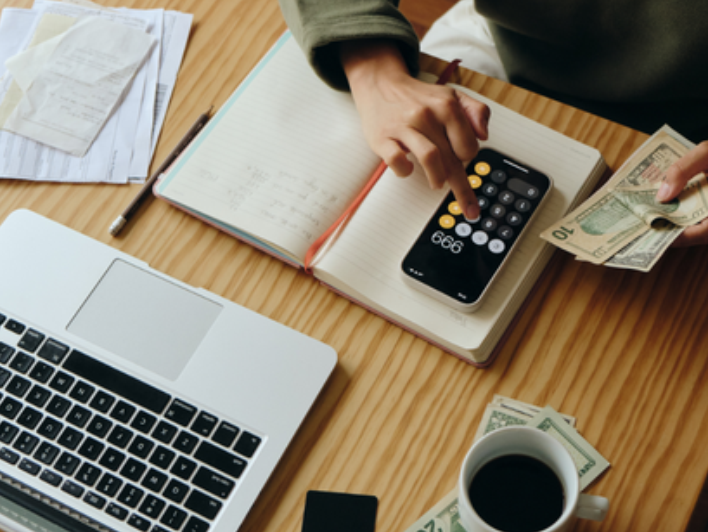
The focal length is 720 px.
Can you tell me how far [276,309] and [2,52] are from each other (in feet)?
1.58

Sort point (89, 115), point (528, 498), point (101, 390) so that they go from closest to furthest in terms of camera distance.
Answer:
1. point (528, 498)
2. point (101, 390)
3. point (89, 115)

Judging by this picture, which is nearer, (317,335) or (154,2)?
(317,335)

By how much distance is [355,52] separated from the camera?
83 cm

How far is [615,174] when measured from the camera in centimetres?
75

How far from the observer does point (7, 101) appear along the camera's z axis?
0.87 metres

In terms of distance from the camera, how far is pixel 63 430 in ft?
2.28

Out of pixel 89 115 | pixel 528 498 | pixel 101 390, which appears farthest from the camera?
pixel 89 115

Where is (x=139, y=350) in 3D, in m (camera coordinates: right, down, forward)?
(-0.21, 0.08, 0.73)

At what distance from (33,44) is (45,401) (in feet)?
1.48

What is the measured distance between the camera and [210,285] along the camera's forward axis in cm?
78

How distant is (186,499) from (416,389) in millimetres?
235

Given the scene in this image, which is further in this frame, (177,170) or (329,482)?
(177,170)

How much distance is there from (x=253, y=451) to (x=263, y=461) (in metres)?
0.01

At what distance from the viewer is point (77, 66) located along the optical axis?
2.91 ft

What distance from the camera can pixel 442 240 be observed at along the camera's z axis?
73 centimetres

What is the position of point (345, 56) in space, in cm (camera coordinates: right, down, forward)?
(-1, -24, 83)

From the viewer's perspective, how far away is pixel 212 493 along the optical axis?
669 mm

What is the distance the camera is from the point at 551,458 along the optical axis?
0.60m

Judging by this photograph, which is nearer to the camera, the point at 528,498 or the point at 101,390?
the point at 528,498

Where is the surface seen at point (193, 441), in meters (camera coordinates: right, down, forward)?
(-0.15, 0.16, 0.69)

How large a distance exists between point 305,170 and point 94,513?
1.29 feet

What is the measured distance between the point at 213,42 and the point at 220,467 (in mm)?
517
